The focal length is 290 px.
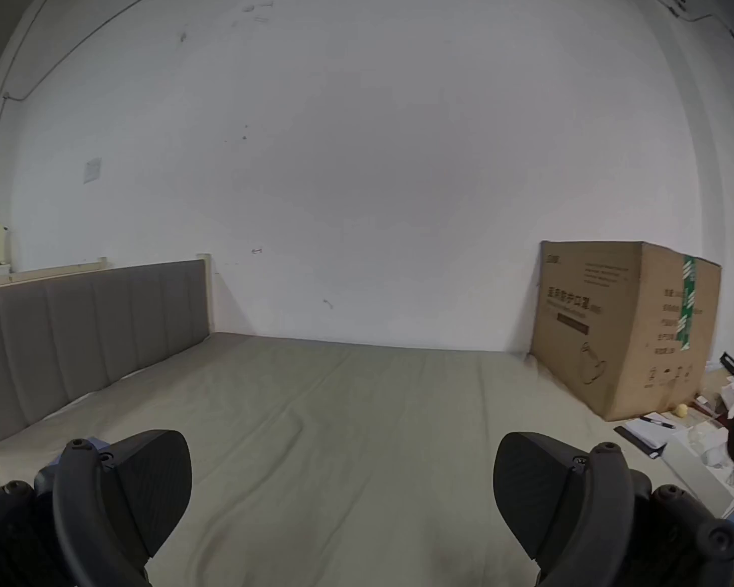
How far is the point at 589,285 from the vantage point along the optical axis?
75.7 centimetres

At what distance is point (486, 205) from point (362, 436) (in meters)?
1.00

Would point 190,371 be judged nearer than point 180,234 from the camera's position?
Yes

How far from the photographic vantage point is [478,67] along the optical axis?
0.99 m

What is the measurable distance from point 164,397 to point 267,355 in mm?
441

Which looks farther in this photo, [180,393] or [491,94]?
[491,94]

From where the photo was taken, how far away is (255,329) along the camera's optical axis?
126.9 cm

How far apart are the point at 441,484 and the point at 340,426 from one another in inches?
10.64

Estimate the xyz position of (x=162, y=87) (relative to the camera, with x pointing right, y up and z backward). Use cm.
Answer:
(-118.7, 125.3, -111.2)

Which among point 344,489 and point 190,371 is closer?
point 344,489

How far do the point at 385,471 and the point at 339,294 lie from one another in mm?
825

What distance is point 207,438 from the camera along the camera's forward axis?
49.9cm

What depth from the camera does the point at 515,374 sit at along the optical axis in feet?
3.01

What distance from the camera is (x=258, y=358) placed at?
3.227 ft

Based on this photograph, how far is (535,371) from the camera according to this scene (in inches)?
37.12

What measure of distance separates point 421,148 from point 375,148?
0.19 metres

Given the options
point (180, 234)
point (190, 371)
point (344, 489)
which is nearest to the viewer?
point (344, 489)

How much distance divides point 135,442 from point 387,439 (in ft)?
1.94

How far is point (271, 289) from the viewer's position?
4.047 feet

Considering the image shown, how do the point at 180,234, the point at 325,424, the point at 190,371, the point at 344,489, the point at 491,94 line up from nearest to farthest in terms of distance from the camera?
the point at 344,489, the point at 325,424, the point at 190,371, the point at 491,94, the point at 180,234

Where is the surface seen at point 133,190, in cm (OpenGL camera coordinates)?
(-134.3, 61.6, -121.9)

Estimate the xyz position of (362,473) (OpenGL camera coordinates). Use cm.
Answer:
(-0.3, -33.2, -46.1)

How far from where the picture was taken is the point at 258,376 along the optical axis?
83.7cm
